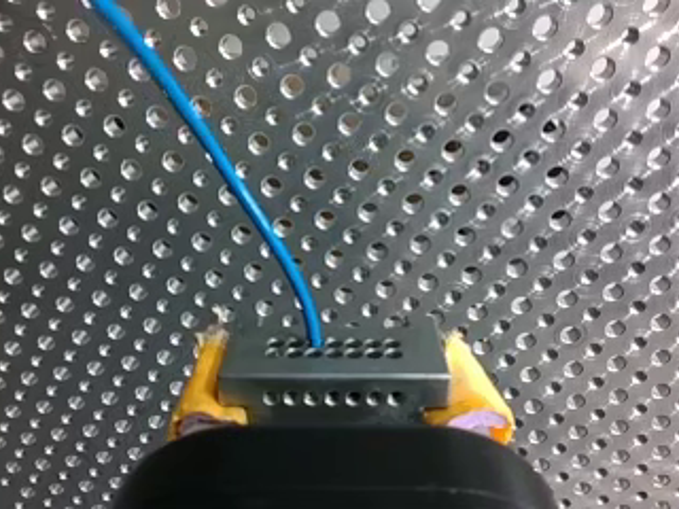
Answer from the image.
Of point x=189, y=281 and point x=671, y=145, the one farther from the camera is point x=189, y=281.
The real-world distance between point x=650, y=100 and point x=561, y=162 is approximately 3.9 centimeters.
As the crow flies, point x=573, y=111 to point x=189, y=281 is 18.7 centimeters.
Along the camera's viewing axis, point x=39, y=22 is 26.1 centimeters out.
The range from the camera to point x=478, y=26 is 25.1 centimeters.
